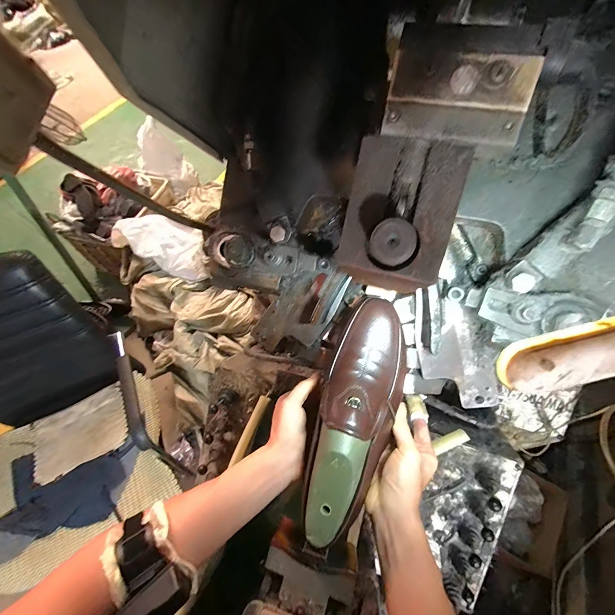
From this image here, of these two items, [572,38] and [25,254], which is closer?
[572,38]

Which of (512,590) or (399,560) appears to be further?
(512,590)

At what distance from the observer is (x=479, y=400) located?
40.7 centimetres

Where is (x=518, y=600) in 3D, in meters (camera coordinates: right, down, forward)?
(0.782, 1.085, 1.127)

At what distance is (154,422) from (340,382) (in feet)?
3.61

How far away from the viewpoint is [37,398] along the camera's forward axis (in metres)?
1.19

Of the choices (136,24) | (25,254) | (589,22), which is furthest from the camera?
(25,254)

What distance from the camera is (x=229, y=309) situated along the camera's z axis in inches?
65.10

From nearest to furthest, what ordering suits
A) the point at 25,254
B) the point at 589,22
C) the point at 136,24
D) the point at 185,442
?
the point at 136,24, the point at 589,22, the point at 25,254, the point at 185,442

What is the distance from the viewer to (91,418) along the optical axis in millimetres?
1218

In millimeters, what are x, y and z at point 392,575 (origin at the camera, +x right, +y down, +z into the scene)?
(91, 287, 325)

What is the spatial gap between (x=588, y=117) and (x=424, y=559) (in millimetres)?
473

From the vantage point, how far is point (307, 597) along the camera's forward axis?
0.34 metres

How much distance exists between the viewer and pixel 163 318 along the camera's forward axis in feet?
7.70

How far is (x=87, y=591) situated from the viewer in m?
0.28

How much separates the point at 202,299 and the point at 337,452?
6.590 ft

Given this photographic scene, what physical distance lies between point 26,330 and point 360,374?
1.27 meters

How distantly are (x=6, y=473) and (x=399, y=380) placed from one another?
1485 millimetres

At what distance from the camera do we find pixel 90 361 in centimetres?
126.3

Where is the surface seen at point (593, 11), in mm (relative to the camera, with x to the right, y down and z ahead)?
(258, -267, 274)

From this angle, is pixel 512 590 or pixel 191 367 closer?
pixel 512 590

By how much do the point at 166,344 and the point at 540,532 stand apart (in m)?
2.24

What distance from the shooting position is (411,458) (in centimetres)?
36.4
